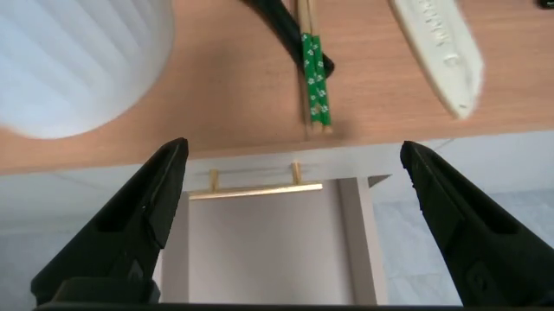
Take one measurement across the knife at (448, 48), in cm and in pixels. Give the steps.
Real size ≈ 4.6 cm
Opposite edges: (419, 63), (473, 36)
Size in the image = √((473 − 419)² + (63 − 36)²) = 60 px
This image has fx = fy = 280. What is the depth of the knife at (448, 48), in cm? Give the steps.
Distance from the camera = focal length × real size ÷ size in the image = 280 × 4.6 ÷ 60 = 21.5 cm
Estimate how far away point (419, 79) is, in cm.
20.9
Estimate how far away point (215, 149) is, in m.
0.190
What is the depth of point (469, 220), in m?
0.083
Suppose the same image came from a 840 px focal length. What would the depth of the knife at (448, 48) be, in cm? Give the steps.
Distance from the camera = focal length × real size ÷ size in the image = 840 × 4.6 ÷ 60 = 64.4 cm
